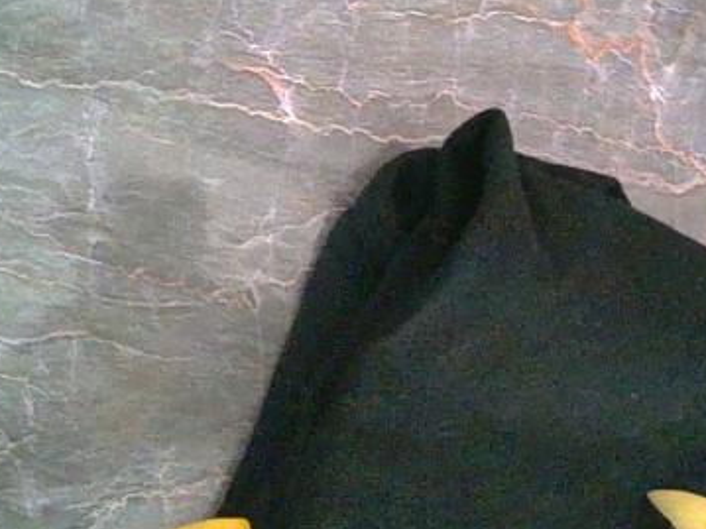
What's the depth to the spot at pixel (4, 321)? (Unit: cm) 17.7
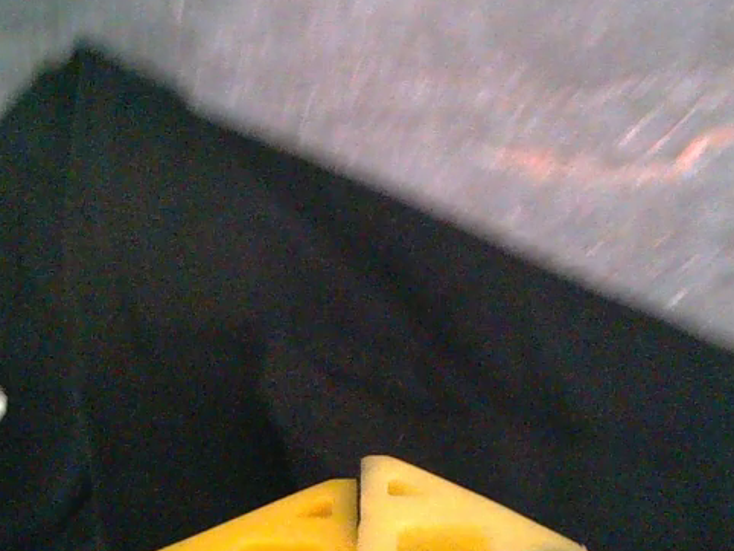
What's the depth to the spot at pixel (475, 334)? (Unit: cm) 23.3
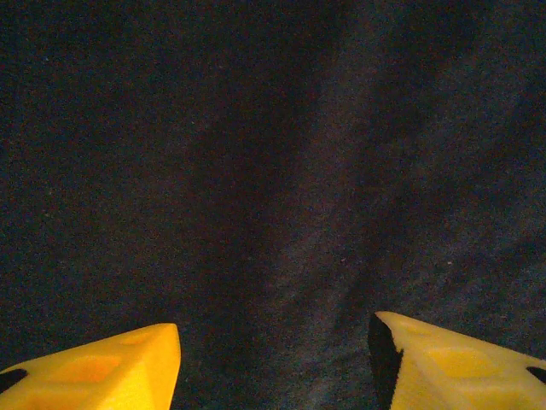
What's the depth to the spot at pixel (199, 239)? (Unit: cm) 12.1
